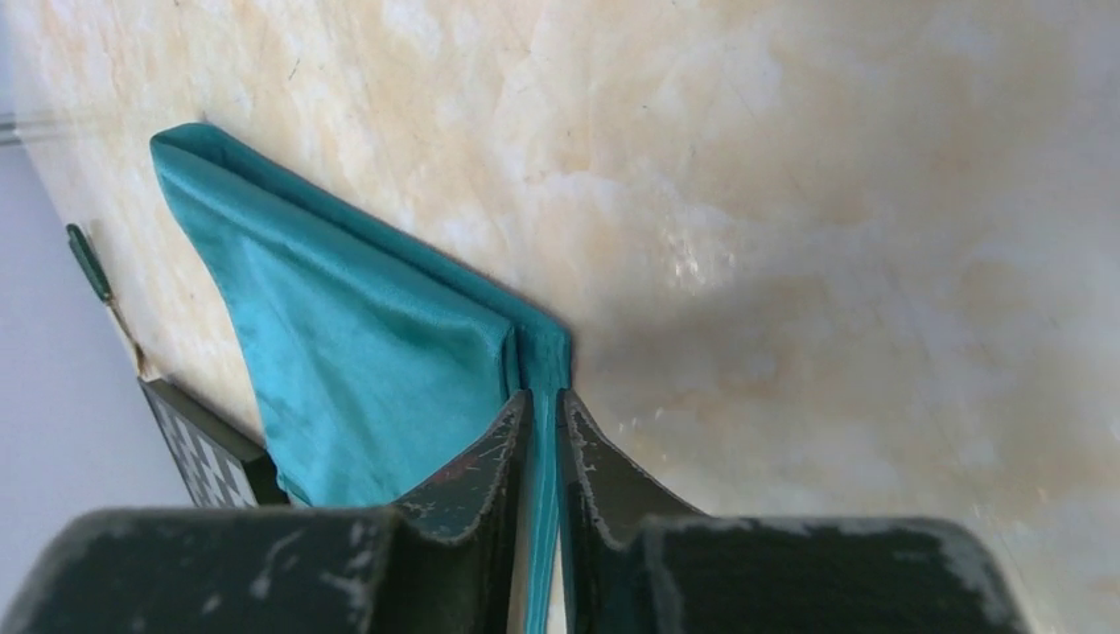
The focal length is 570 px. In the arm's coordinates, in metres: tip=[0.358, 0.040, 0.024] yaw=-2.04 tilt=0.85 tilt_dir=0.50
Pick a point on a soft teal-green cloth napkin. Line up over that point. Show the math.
Soft teal-green cloth napkin: at (390, 346)
Going straight down, the gripper lands at: (574, 383)
Gap right in the image ≈ -0.082 m
Gap up in the image ≈ -0.015 m (measured parallel to the ground, though from here the point appears above the landing spot)
Image right, in the arm's axes = (cos(yaw), sin(yaw)) = (cos(-2.04), sin(-2.04)) = (-0.452, -0.892)
Image up, in the arm's axes = (-sin(yaw), cos(yaw)) = (0.892, -0.452)
Move = gap right * image right + gap up * image up = -0.082 * (-0.452, -0.892) + (-0.015) * (0.892, -0.452) = (0.024, 0.080) m
Goal = tip + move = (0.358, 0.040) + (0.024, 0.080) = (0.382, 0.120) m
Length of the move = sqrt(0.024^2 + 0.080^2) = 0.084 m
Already lined up (within 0.02 m)? 0.084 >= 0.02, so no
